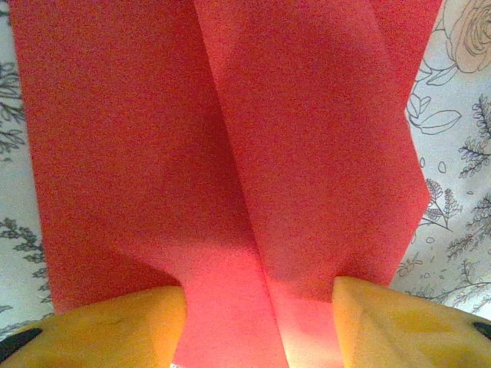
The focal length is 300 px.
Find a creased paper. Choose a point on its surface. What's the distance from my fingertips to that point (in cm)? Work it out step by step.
Where the fingertips would meet: pixel (253, 293), depth: about 9.4 cm
Creased paper: pixel (230, 153), depth: about 7.8 cm
Forward = object depth - fingertip depth = 7.8 - 9.4 = -1.6 cm
Right of the fingertips: about -0.6 cm
Down from the fingertips: about -4.2 cm
Total distance = sqrt(forward^2 + right^2 + down^2) = sqrt((-1.6)^2 + (-0.6)^2 + (-4.2)^2) = 4.5 cm
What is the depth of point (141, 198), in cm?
7.3
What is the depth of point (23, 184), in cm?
6.3
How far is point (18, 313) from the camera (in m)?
0.07
